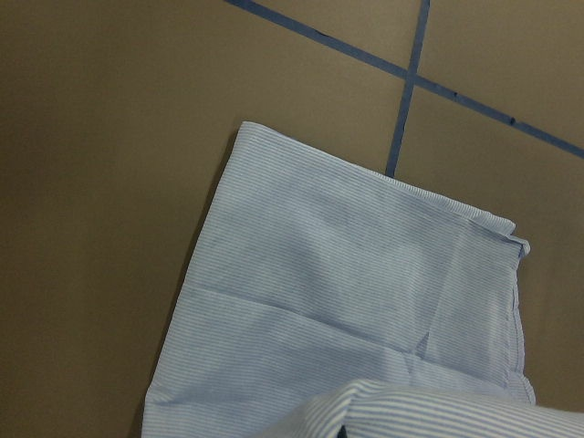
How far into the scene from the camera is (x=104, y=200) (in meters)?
0.308

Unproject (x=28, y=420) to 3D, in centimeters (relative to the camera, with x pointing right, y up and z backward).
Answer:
(-17.8, -13.4, -28.5)

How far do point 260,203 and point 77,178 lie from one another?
13.3 cm

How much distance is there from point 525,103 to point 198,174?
1.132 ft

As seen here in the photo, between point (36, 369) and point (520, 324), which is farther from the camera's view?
point (520, 324)

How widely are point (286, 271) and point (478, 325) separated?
0.191m

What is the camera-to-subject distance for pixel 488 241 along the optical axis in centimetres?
39.0

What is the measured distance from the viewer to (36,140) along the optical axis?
0.297 meters

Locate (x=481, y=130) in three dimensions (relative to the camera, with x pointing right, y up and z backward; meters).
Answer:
(0.187, 0.091, -0.420)

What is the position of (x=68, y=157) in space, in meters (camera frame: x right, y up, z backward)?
(-0.160, 0.046, -0.303)

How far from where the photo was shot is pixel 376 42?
38.6 cm

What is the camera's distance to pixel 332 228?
342 mm

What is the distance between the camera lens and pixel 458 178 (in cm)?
40.4

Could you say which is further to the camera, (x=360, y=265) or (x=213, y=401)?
(x=360, y=265)

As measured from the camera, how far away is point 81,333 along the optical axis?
11.73 inches

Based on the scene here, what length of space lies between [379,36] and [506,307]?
0.281 m

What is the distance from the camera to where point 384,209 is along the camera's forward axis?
1.186 ft

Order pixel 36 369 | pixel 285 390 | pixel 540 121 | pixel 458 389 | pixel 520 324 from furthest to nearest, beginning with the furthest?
1. pixel 540 121
2. pixel 520 324
3. pixel 458 389
4. pixel 285 390
5. pixel 36 369

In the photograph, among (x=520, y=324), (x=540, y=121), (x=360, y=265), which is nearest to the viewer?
(x=360, y=265)

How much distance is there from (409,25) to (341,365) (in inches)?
12.38

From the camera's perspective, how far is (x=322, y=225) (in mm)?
339

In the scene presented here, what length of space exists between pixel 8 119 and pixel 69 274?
115mm

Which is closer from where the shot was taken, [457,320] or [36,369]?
[36,369]
